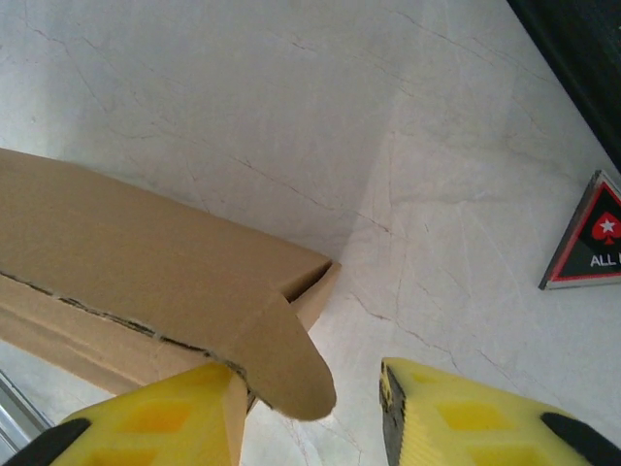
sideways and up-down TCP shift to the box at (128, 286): Left: 47 millimeters, then up: 18 millimeters
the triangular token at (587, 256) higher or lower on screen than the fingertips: Higher
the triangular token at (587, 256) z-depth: 203 millimeters
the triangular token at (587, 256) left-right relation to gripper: Right
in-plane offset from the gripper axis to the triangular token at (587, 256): Right: 149 millimeters, then down: 28 millimeters
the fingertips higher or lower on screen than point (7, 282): Lower
